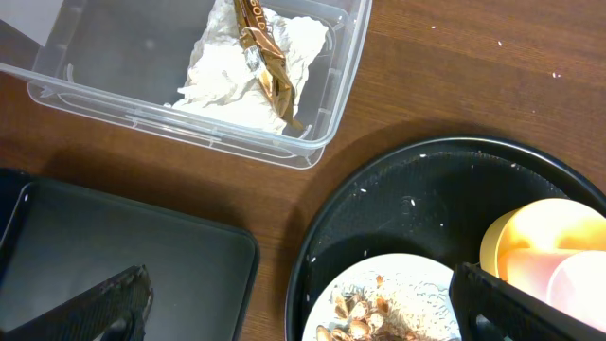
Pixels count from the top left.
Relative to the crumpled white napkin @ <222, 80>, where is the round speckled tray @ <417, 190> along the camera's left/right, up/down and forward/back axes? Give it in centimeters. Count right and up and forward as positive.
(20.2, -11.3, 1.2)
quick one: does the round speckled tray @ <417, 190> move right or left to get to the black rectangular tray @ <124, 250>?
left
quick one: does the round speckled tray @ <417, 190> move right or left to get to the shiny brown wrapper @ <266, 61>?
left
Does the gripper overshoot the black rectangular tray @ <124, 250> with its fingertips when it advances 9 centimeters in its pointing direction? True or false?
False
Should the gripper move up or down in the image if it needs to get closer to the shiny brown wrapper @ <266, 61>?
up
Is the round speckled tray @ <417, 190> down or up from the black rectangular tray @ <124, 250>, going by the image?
up
